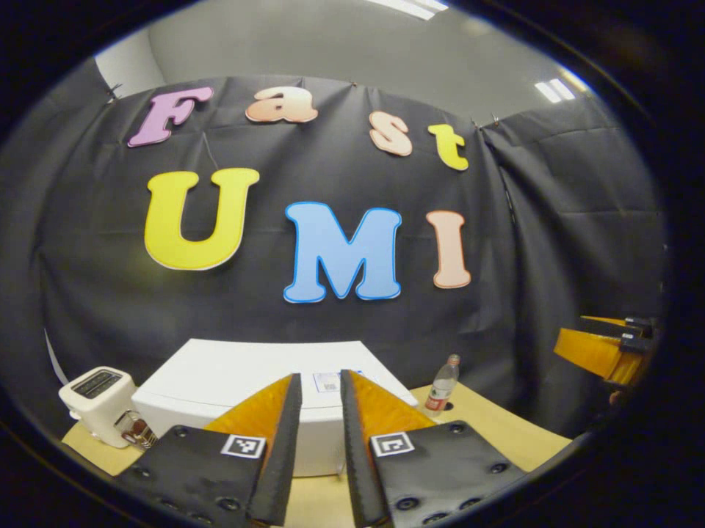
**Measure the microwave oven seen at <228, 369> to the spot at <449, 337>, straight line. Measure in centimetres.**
Approximately 73.6 centimetres.

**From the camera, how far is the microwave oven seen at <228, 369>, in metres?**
0.341 metres.

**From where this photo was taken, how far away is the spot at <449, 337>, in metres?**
Around 0.780 metres.

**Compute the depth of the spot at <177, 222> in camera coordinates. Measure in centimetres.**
It's 49.3 centimetres away.

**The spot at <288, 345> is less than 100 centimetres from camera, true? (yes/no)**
Yes

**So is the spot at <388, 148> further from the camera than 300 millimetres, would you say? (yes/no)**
Yes

